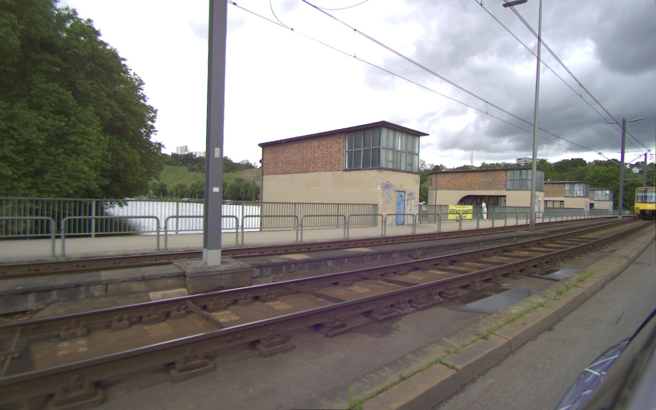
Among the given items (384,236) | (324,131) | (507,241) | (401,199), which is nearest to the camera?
(507,241)

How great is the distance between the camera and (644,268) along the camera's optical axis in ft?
26.6

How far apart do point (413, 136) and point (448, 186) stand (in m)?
27.3

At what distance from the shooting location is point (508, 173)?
128 feet

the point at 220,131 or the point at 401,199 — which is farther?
the point at 401,199

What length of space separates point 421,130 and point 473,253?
13029mm

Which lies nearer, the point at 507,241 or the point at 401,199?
the point at 507,241

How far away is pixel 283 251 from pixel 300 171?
1488 centimetres

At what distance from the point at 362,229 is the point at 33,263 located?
38.8 ft

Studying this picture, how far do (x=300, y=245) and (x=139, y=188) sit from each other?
53.9 meters

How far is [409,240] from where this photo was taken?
10.4 metres

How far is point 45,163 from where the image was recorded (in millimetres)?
23046

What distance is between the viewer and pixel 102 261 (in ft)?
22.8

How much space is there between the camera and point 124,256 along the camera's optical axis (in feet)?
27.6

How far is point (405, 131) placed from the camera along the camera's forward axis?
65.5 feet

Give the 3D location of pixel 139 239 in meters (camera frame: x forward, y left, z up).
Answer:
(10.61, 5.76, -1.15)

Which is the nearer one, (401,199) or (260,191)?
(401,199)

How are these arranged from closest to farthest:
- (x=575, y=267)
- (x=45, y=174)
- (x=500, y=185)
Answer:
(x=575, y=267) → (x=45, y=174) → (x=500, y=185)

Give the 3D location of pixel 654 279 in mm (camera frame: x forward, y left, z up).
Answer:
(6907, -6739, -1531)

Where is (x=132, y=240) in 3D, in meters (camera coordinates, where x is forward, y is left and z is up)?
(10.33, 5.84, -1.16)

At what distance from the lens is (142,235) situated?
11.3m

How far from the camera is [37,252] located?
818 cm

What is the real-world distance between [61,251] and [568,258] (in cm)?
1225
